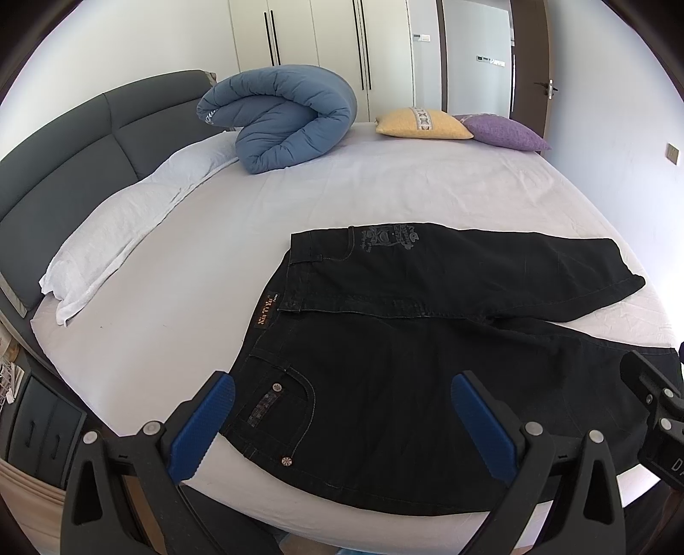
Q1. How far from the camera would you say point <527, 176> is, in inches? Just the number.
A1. 27.0

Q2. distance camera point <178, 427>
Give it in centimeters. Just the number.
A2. 6.4

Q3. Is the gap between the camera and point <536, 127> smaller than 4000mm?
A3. yes

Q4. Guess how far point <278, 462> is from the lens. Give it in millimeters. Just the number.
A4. 213

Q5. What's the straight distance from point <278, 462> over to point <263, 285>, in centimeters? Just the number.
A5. 31.3

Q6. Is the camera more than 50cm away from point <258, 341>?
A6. no

